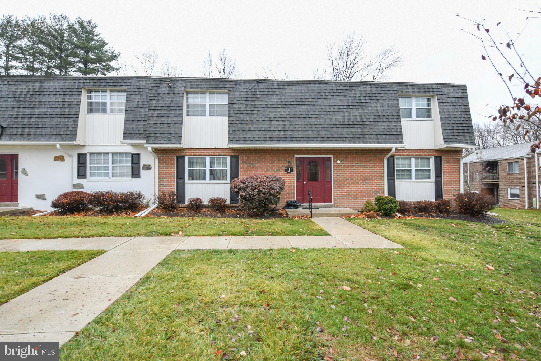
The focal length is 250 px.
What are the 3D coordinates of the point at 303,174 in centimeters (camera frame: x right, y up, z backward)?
(143, 28, -1079)

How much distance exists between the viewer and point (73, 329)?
7.77 ft

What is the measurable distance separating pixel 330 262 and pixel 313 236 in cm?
196

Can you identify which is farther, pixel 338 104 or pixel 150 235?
pixel 338 104

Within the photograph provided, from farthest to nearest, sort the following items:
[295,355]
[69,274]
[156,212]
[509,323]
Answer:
[156,212] → [69,274] → [509,323] → [295,355]

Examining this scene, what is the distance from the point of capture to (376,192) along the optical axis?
10836mm

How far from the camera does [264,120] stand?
1040 centimetres

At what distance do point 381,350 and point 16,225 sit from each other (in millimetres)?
9663

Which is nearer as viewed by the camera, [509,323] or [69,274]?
[509,323]

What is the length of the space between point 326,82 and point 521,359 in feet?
35.7

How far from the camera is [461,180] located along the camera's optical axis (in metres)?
11.0

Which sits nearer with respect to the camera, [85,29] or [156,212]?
[156,212]

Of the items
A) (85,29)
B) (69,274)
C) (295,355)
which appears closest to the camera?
(295,355)

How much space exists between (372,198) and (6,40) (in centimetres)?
2729

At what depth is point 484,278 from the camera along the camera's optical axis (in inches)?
148

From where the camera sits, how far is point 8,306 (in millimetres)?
2762

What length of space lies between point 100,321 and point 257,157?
853 centimetres

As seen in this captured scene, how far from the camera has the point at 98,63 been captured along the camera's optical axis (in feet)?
67.0

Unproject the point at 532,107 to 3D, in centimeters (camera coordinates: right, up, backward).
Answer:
(258, 72, -242)

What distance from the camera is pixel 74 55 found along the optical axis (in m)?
19.4

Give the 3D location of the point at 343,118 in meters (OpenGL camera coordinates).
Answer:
(3.20, 2.71, -10.70)

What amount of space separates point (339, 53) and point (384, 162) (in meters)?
15.5

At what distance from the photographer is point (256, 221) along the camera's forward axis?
312 inches
